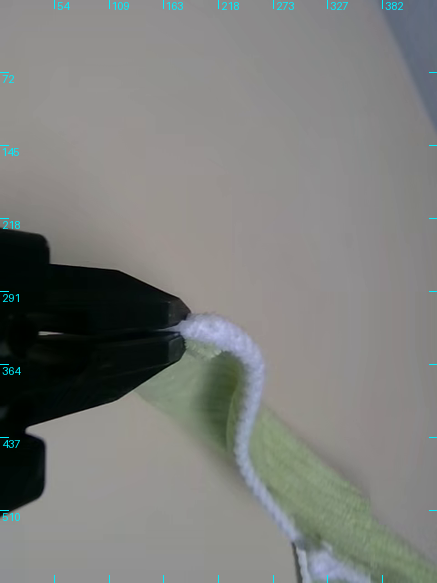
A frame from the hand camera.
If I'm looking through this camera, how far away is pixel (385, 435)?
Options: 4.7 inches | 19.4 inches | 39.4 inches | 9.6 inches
19.4 inches
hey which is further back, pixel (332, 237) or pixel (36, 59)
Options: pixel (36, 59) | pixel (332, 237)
pixel (332, 237)
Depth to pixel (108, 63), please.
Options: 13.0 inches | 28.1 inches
13.0 inches
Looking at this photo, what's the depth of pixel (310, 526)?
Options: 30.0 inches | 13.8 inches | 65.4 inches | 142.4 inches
13.8 inches
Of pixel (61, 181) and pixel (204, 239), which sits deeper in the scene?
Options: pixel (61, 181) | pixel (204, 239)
pixel (204, 239)
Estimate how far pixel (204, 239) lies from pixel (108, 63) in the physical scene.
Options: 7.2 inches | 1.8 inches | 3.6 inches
7.2 inches
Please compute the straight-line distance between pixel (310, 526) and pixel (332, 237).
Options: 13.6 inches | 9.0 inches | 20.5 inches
13.6 inches
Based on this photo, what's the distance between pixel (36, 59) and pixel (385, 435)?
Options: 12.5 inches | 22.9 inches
22.9 inches
